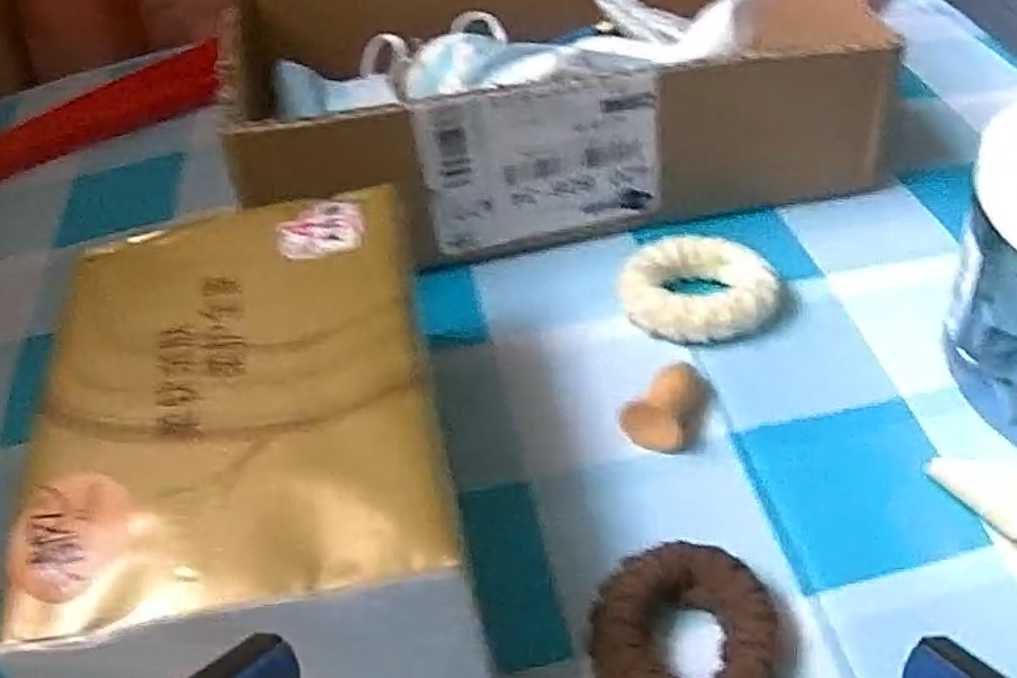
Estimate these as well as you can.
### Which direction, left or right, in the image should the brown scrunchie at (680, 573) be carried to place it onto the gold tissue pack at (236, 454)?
Left.

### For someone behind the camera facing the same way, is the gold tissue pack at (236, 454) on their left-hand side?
Yes.

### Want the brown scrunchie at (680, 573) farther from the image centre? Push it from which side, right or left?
Left.

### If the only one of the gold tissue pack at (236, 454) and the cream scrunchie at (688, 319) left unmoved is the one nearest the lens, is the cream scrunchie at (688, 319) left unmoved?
No.

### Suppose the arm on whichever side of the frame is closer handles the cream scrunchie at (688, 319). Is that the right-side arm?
Yes.

